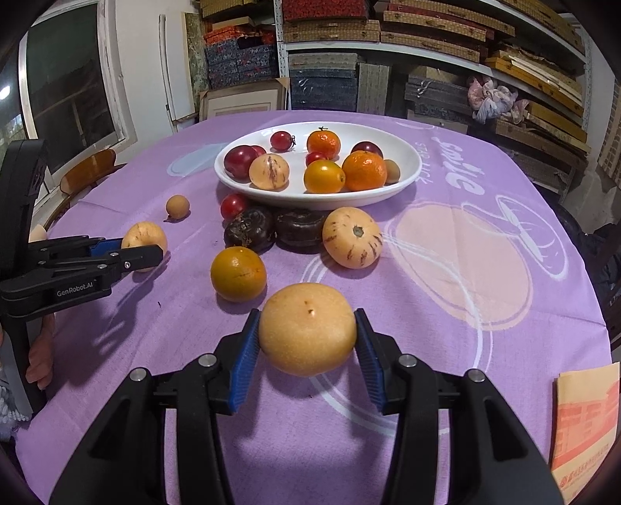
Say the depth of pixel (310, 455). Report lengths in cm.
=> 9.2 cm.
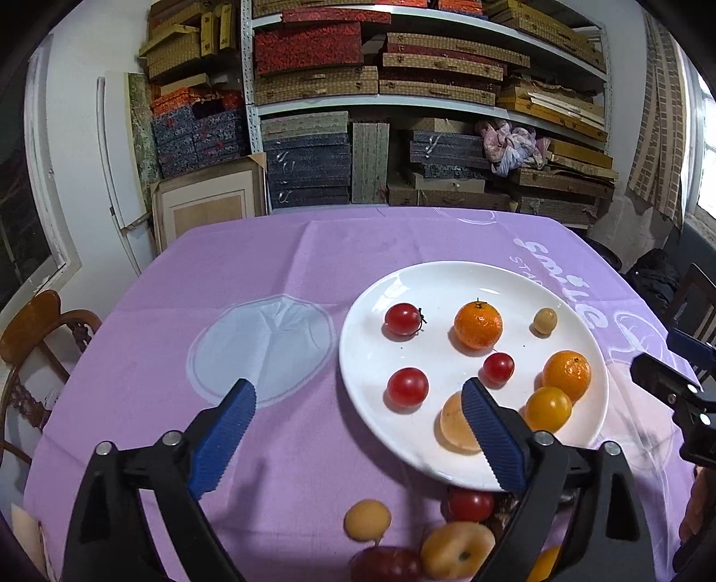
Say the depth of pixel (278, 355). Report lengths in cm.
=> 26.5 cm.
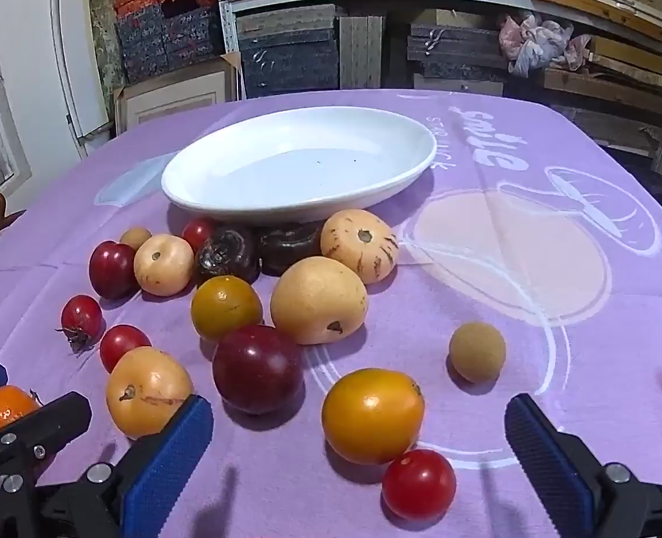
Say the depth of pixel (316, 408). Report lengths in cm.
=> 15.7 cm.
